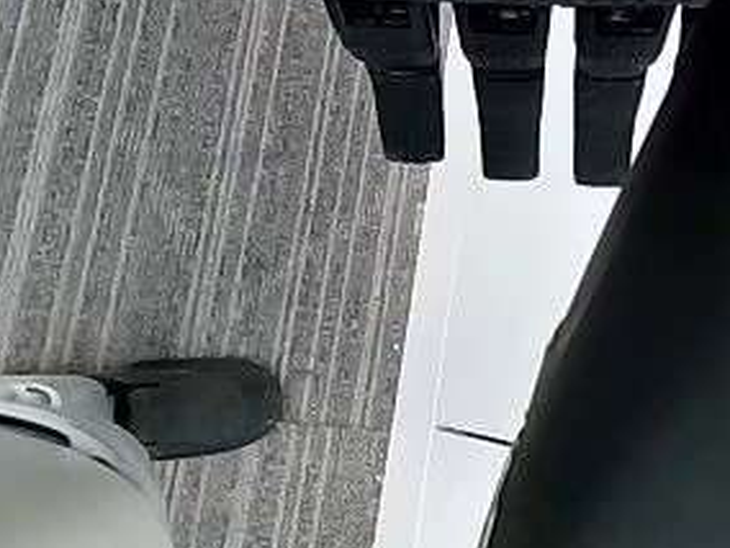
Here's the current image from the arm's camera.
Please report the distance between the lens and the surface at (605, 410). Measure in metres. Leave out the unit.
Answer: 0.06
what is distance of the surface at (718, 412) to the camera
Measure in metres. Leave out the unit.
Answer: 0.06
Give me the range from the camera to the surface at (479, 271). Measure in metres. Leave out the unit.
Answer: 0.56
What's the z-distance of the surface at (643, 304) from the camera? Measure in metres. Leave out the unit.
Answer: 0.06
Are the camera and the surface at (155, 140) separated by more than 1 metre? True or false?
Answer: False.
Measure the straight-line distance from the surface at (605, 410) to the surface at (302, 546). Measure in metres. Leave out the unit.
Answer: 0.64
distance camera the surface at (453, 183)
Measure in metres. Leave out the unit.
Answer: 0.64
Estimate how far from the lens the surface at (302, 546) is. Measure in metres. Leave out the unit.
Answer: 0.67
